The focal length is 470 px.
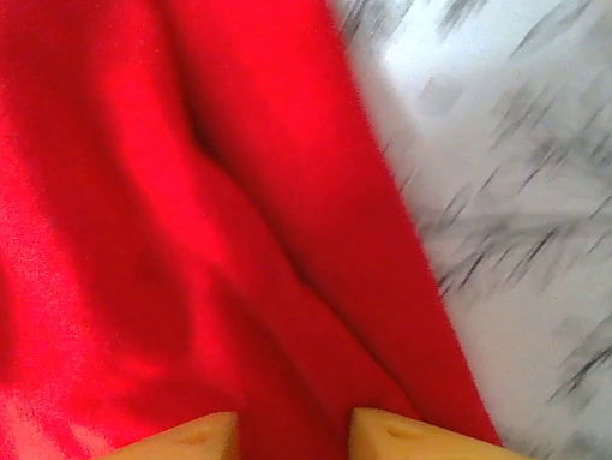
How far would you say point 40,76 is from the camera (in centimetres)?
9.1

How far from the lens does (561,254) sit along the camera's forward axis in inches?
2.99

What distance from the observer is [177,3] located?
0.086 m

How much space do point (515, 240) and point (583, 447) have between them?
1.48 inches

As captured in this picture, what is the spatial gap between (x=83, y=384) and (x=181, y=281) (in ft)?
0.113

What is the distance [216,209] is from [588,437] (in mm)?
76

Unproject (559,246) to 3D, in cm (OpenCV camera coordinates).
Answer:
(4.1, 0.3, 7.6)

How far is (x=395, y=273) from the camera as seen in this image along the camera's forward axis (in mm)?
85

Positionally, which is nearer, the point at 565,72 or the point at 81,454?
the point at 565,72

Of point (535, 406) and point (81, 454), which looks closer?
point (535, 406)

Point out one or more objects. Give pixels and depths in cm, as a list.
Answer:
- t-shirt (121, 205): 9.5 cm

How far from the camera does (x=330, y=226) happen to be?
0.086 meters

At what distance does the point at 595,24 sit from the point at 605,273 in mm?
37

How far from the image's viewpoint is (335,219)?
0.086m

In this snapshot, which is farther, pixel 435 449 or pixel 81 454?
pixel 81 454

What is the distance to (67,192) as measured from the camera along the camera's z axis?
9.4 cm

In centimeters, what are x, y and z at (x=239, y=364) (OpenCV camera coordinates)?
(-1.3, 2.7, 9.1)

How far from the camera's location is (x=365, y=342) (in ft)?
0.292
